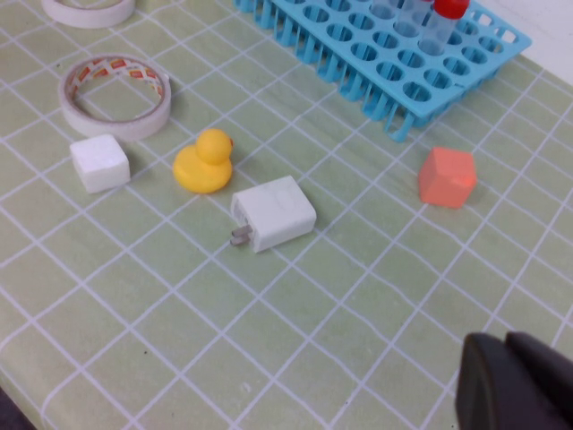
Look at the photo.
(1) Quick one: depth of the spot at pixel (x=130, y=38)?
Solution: 53.9 cm
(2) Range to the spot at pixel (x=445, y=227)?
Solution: 48.0 cm
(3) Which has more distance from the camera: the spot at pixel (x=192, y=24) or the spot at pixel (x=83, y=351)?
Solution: The spot at pixel (x=192, y=24)
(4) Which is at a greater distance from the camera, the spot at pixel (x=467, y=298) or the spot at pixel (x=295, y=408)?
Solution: The spot at pixel (x=467, y=298)
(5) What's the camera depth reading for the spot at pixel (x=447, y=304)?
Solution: 43.6 cm
